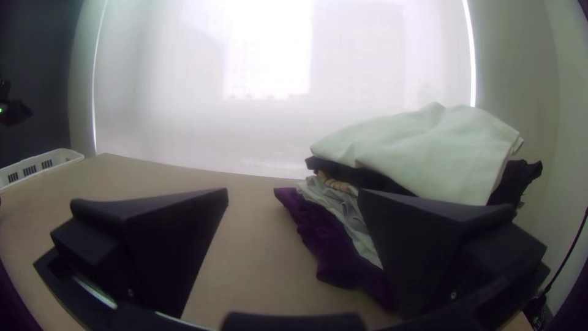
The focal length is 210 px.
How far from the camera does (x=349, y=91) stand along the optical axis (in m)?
0.641

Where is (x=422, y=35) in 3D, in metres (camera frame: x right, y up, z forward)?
(0.453, 0.370, 0.574)

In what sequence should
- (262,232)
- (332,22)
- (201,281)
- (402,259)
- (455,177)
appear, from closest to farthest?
(402,259)
(455,177)
(201,281)
(262,232)
(332,22)

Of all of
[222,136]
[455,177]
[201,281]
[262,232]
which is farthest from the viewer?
[222,136]

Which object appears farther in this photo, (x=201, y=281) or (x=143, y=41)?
(x=143, y=41)

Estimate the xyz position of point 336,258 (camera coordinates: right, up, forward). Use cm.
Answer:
(5.1, -14.2, 22.2)

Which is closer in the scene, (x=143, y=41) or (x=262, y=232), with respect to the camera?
(x=262, y=232)

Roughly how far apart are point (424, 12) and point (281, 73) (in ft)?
1.914

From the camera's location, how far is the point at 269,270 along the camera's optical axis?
23.8cm

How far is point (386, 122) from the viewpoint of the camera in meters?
0.307

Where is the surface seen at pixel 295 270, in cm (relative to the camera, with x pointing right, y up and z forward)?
(0.1, -17.0, 23.9)

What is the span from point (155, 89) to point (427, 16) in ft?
3.602

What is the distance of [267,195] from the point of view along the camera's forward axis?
18.26 inches

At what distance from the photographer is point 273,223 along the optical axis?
0.353 m

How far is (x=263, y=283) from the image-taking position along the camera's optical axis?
21.3 cm

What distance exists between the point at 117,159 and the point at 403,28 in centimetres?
116.1

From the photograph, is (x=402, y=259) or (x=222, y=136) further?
(x=222, y=136)

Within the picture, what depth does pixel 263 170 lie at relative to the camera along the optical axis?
711 millimetres

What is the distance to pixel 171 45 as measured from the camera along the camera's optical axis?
677 mm

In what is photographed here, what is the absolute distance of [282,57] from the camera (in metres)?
0.645

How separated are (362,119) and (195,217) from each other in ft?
2.101

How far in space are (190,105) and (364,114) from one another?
615 millimetres

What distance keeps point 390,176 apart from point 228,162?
640mm
